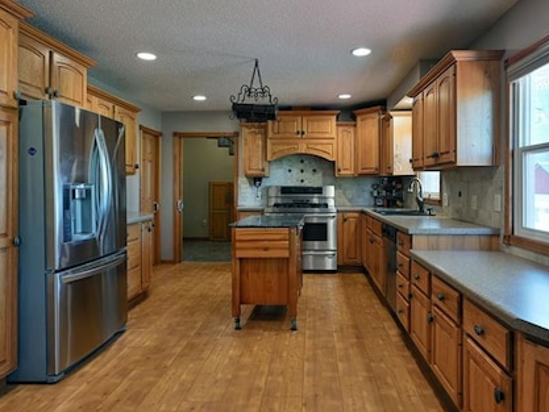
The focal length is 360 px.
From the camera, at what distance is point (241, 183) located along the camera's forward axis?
6.03m

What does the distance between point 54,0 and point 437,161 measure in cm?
298

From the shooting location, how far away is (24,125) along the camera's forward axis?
7.80 ft

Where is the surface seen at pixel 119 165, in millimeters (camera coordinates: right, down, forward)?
(-1282, -351, 3106)

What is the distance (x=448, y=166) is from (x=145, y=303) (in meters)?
3.40

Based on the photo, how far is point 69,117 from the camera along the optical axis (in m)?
2.49

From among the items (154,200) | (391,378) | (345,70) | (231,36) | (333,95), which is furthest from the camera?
(154,200)

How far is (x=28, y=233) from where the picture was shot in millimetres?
2419

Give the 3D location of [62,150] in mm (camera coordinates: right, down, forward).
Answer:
(-1364, -367, 2438)

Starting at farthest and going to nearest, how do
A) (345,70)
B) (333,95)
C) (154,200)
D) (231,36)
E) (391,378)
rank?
(154,200) > (333,95) > (345,70) > (231,36) > (391,378)

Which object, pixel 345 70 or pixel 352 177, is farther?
pixel 352 177

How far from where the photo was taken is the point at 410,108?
4539 millimetres

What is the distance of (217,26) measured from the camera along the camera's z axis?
2737 millimetres

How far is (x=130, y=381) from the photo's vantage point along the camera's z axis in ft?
8.25

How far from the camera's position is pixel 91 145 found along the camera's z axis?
106 inches

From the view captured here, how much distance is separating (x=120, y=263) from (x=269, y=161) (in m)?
3.03

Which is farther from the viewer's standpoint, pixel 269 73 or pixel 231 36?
pixel 269 73

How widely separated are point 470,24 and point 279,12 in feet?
4.67

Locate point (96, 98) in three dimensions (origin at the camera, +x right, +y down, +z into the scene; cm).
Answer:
(-178, -110, 374)

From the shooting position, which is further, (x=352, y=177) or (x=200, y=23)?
(x=352, y=177)

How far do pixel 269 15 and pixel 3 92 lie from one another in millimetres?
1725

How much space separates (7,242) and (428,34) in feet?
10.8

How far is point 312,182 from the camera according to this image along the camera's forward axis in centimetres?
589
